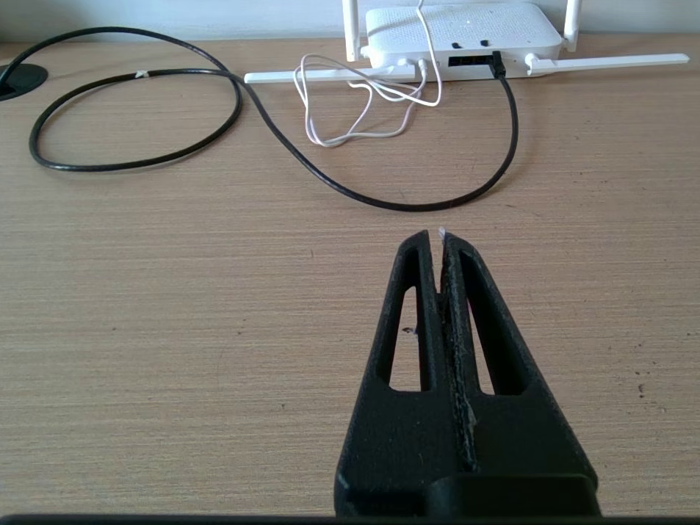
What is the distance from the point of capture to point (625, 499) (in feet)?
0.755

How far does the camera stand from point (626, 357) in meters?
0.277

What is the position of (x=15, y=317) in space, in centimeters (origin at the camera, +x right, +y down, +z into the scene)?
(-23.0, 3.8, 35.2)

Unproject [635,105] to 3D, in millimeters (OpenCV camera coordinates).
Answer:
(281, -155, 446)

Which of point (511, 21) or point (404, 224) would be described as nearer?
point (404, 224)

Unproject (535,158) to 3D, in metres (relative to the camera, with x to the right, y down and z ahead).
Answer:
(0.163, -0.091, 0.406)

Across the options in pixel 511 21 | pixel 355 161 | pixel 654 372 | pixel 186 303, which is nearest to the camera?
pixel 654 372

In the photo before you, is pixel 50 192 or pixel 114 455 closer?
pixel 114 455

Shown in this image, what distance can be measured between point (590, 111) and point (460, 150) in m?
0.140

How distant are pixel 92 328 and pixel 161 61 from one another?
0.387 m

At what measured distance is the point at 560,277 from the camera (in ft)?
1.043

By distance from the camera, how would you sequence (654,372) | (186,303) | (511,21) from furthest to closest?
(511,21) → (186,303) → (654,372)

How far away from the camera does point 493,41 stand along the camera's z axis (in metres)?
0.487

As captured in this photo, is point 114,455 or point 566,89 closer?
point 114,455

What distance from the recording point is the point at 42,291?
0.366 metres

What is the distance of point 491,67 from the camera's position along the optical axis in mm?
486

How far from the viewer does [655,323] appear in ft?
0.946

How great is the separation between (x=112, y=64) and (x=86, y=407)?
455 mm

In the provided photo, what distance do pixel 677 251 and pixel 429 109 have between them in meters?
0.262

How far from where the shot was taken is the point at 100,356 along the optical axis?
1.060 feet

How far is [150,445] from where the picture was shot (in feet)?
0.918

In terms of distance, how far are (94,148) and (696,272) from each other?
525mm

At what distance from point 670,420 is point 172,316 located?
0.317 m
